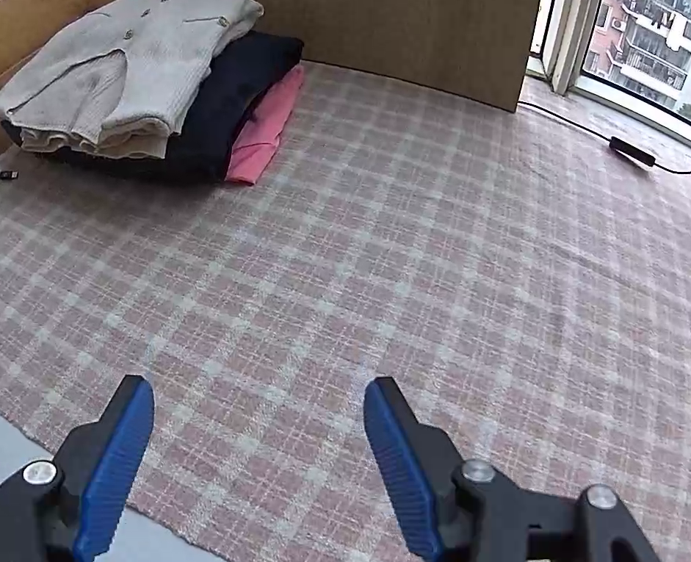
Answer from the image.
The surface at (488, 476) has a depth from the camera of 80 mm.
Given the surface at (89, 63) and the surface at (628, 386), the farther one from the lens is the surface at (89, 63).
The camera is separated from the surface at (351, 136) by 454 mm.
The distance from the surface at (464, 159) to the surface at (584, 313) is 201 mm.
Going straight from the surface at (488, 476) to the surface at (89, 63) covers 484 mm.
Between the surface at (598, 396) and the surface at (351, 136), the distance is 342 mm.
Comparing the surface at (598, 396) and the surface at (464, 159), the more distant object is the surface at (464, 159).
